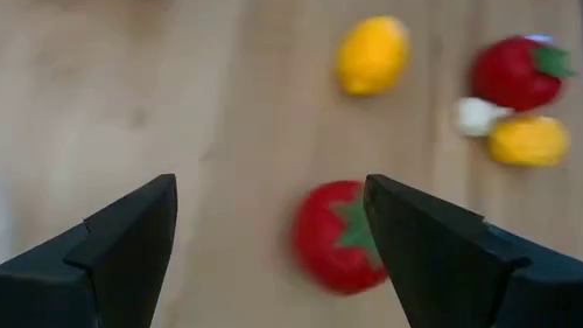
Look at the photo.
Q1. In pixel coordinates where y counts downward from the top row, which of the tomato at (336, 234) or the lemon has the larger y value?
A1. the tomato

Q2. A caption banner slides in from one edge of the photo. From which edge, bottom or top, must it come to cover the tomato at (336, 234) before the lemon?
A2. bottom

